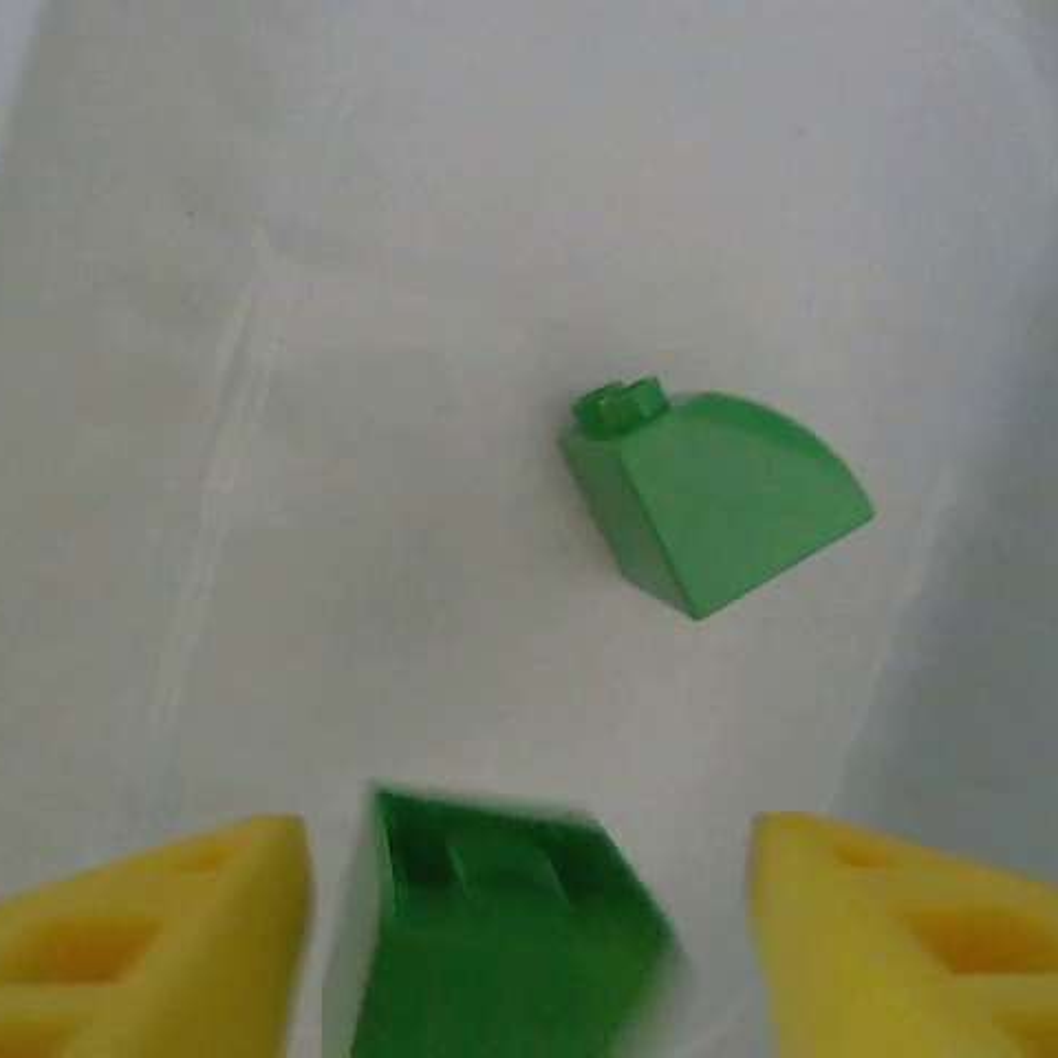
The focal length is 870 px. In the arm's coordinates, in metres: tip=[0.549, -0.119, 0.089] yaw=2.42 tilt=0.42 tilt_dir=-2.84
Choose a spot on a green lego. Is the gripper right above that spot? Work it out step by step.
Green lego: at (713, 494)
Going straight down, the gripper lands at: (448, 701)
Gap right in the picture ≈ 0.033 m
Gap up in the picture ≈ 0.037 m
Picture right, in the arm's axes = (cos(yaw), sin(yaw)) = (cos(2.42), sin(2.42)) = (-0.751, 0.661)
Picture up, in the arm's axes = (-sin(yaw), cos(yaw)) = (-0.661, -0.751)
Move = gap right × picture right + gap up × picture up = 0.033 × (-0.751, 0.661) + 0.037 × (-0.661, -0.751) = (-0.049, -0.006) m
New position = tip + move = (0.549, -0.119) + (-0.049, -0.006) = (0.500, -0.125) m
Length of the move = √((-0.049)² + (-0.006)²) = 0.049 m
Lined up (within 0.02 m)? 0.049 ≥ 0.02, so no
